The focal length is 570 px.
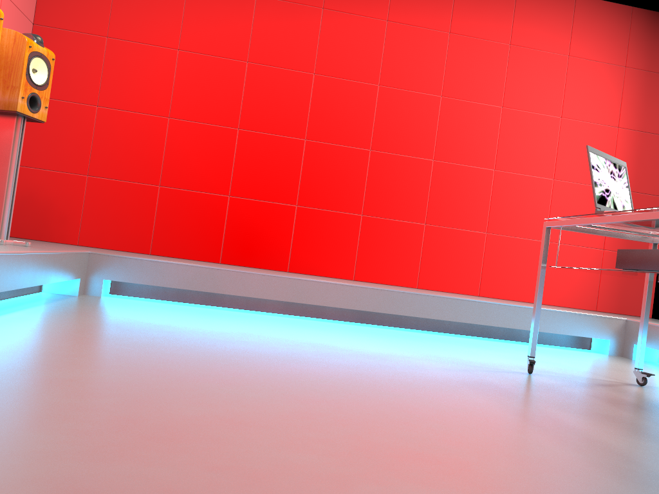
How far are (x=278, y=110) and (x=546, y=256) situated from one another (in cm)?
241

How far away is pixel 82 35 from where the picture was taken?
4.04m

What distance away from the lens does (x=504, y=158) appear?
4484 mm

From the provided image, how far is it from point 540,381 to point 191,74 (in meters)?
3.16

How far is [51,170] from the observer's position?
401 centimetres

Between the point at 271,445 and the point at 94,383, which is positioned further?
the point at 94,383

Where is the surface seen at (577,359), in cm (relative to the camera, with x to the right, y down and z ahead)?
(143, 65, 329)

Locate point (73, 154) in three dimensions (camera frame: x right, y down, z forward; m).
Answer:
(-1.81, -0.66, 4.03)

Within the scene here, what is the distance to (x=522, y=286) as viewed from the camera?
14.8 ft

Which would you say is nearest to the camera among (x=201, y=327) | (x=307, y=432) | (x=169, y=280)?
(x=307, y=432)

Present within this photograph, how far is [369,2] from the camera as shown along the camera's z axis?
4.34 meters

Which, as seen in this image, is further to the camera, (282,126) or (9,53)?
(282,126)

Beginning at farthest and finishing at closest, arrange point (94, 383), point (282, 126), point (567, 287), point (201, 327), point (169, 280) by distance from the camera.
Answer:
1. point (567, 287)
2. point (282, 126)
3. point (169, 280)
4. point (201, 327)
5. point (94, 383)

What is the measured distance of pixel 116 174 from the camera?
4071mm

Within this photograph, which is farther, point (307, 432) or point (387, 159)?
point (387, 159)

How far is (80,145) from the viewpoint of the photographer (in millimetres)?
4038

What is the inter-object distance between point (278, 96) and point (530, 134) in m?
2.00

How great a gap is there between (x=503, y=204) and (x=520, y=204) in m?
0.14

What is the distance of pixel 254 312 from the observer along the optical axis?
3.54 meters

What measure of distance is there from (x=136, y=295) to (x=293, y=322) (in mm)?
1017

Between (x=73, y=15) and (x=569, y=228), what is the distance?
3.60 meters

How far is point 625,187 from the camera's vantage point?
2449 mm

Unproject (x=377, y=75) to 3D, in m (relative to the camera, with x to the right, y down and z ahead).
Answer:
(0.36, -1.31, 4.34)
